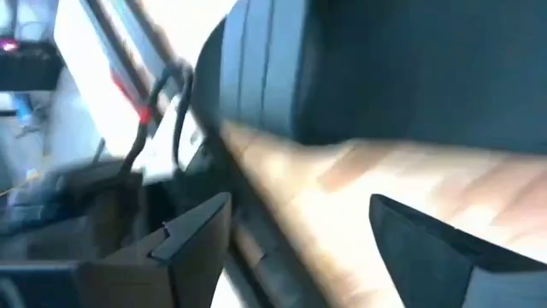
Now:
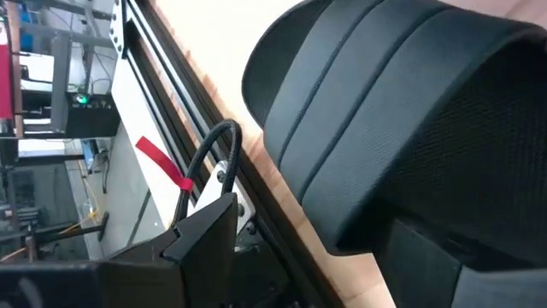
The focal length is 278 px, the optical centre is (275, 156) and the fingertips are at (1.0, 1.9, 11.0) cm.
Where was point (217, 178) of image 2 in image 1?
[173, 110]
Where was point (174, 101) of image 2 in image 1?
[127, 46]
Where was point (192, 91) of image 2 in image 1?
[146, 38]
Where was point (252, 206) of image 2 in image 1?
[204, 133]
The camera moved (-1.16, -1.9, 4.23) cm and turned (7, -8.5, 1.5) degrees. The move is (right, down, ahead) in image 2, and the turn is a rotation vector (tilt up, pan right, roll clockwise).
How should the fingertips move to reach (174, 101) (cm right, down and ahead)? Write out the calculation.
In image 1: (127, 46)
Lens distortion: small
With the camera's turn undone = (127, 46) rotated by (-7, 8.5, -1.5) degrees = (179, 92)
Shift in y = 92 - 101 = -9 px, too small to triangulate
Depth by eye ≈ 28.7 cm
Right of the camera = (x - centre x) * depth / focal length = (174 - 275) * 28.7 / 278 = -10.4 cm
Down from the camera = (y - centre y) * depth / focal length = (101 - 156) * 28.7 / 278 = -5.7 cm
From the fingertips = (right, down, depth) - fingertips = (-10.4, -5.7, 28.7) - (1.0, 1.9, 11.0) = (-11.4, -7.6, 17.7) cm
If I closed now, would that point be between the fingertips? no
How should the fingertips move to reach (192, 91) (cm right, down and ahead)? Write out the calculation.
In image 1: (146, 38)
Lens distortion: small
With the camera's turn undone = (146, 38) rotated by (-7, 8.5, -1.5) degrees = (195, 84)
Shift in y = 84 - 91 = -7 px, too small to triangulate
Depth by eye ≈ 25.5 cm
Right of the camera = (x - centre x) * depth / focal length = (192 - 275) * 25.5 / 278 = -7.6 cm
Down from the camera = (y - centre y) * depth / focal length = (91 - 156) * 25.5 / 278 = -6.0 cm
From the fingertips = (right, down, depth) - fingertips = (-7.6, -6.0, 25.5) - (1.0, 1.9, 11.0) = (-8.6, -7.9, 14.5) cm
If I closed now, would that point be between the fingertips? no
